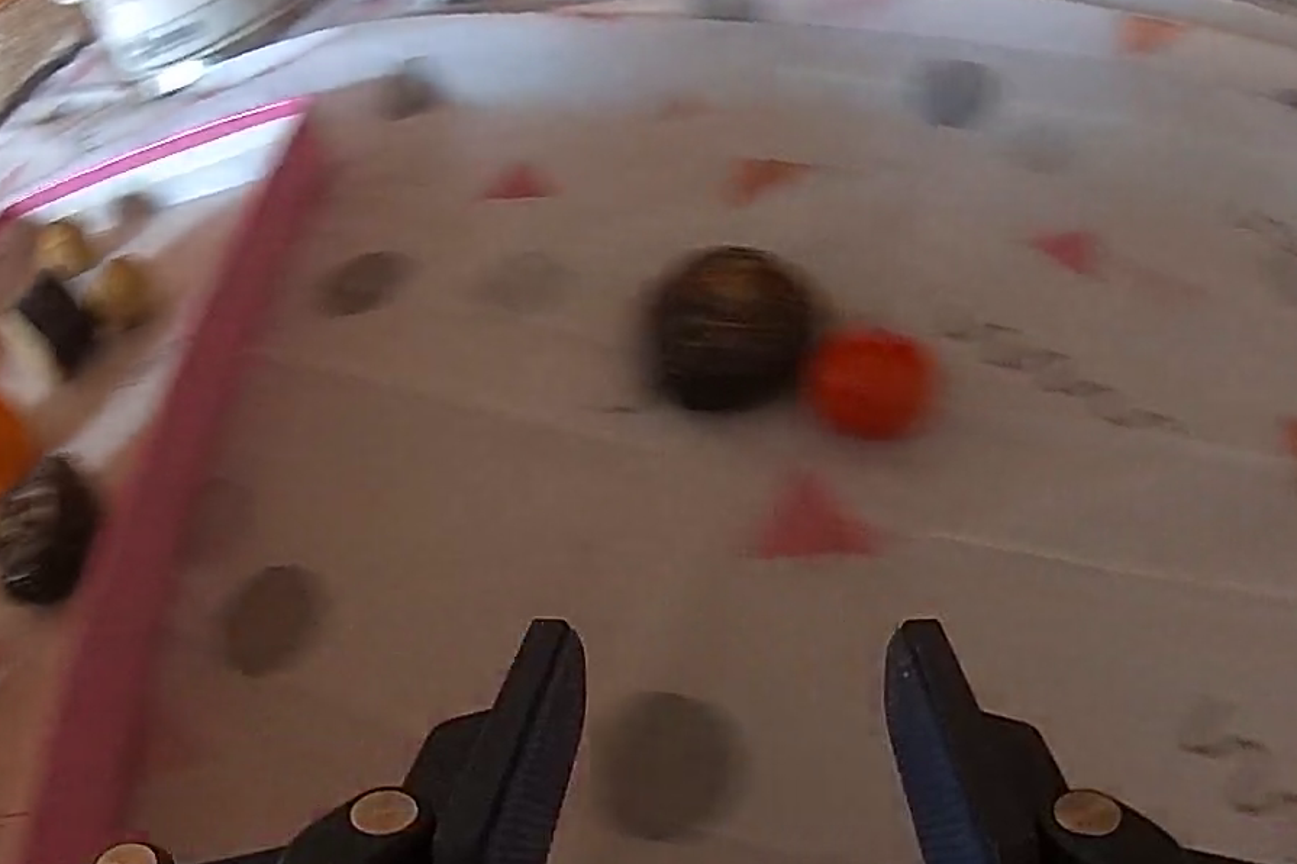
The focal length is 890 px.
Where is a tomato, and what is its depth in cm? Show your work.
Position in the image: (868, 383)
Edge pixels: (806, 367), (932, 398)
Apparent span = √((932 - 806)² + (398 - 367)²) = 130 px
Physical span ≈ 3.1 cm
Depth = focal length × physical span / apparent span = 890 × 3.1 / 130 = 21.2 cm
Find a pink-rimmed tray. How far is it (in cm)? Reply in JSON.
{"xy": [64, 750], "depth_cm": 14.0}
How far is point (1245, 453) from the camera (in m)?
0.201
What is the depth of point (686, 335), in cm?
21.7
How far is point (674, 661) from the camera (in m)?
0.181
